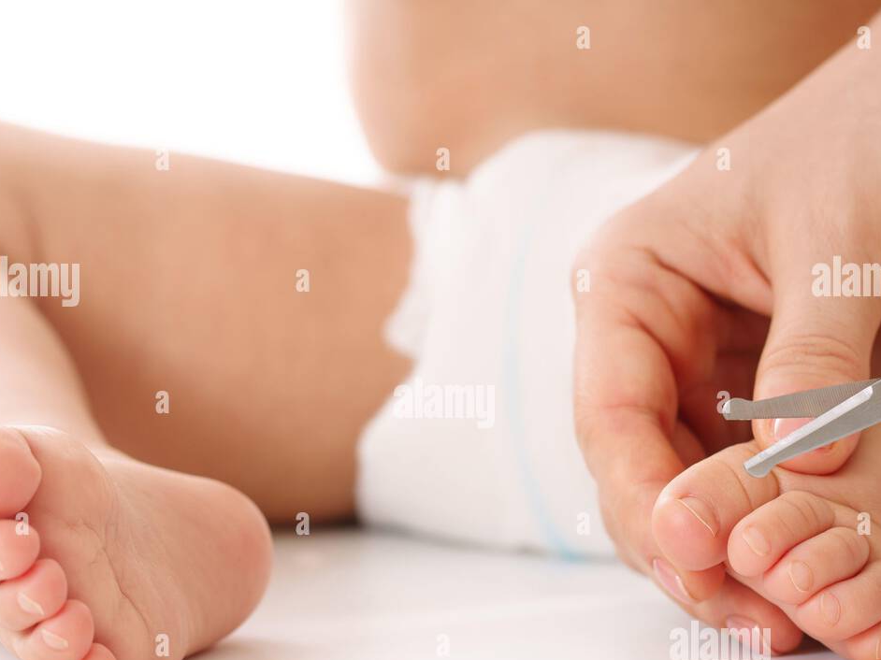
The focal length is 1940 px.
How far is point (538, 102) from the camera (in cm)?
48.8
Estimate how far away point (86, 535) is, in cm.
31.3
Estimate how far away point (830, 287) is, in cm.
33.7
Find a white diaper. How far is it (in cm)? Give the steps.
Position in the image: (499, 346)
Opposite edges: (452, 538), (554, 134)
Apparent size = √((554 − 452)² + (538 − 134)²) = 417 px
Actual size ≈ 9.7 cm
Depth = focal length × actual size ÷ apparent size = 1940 × 9.7 ÷ 417 = 45.1 cm
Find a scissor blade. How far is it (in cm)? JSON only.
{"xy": [846, 391], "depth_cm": 30.8}
